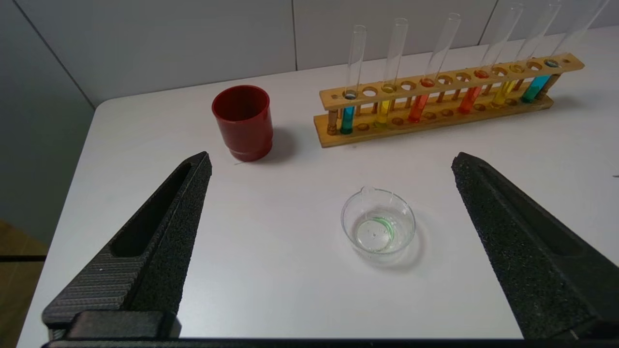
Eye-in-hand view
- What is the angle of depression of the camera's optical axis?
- 53 deg
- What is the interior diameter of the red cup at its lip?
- 2.8 inches
